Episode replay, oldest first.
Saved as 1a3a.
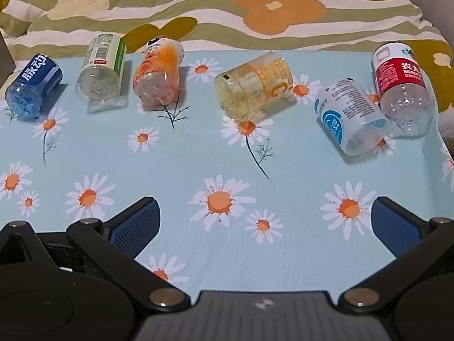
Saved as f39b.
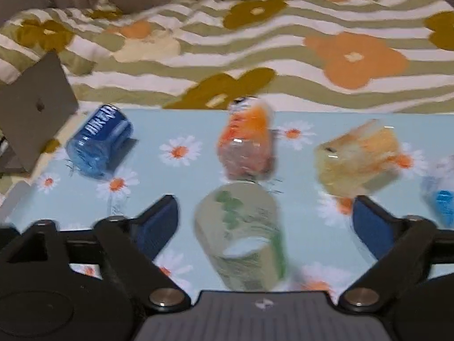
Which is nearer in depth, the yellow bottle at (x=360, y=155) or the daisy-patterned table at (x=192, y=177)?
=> yellow bottle
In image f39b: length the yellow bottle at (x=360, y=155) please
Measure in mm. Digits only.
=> 94
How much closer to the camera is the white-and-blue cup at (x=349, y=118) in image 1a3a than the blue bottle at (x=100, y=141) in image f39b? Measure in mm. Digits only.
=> 55
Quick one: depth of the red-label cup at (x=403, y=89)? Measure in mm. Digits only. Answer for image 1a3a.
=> 364
